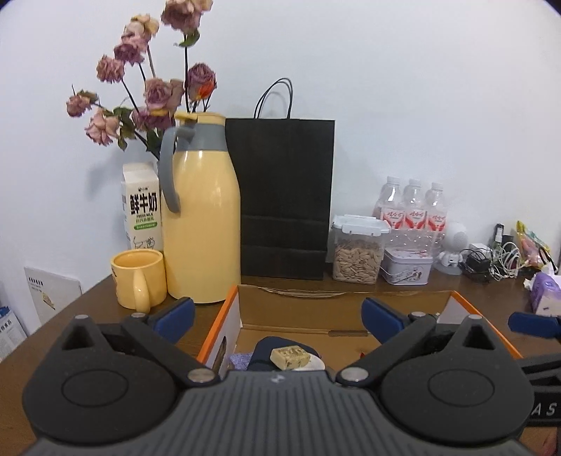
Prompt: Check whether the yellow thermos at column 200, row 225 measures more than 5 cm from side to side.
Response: Yes

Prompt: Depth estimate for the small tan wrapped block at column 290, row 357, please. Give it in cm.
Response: 21.7 cm

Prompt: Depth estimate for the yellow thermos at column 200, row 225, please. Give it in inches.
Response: 15.4 in

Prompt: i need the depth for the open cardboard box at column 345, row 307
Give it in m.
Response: 0.345 m

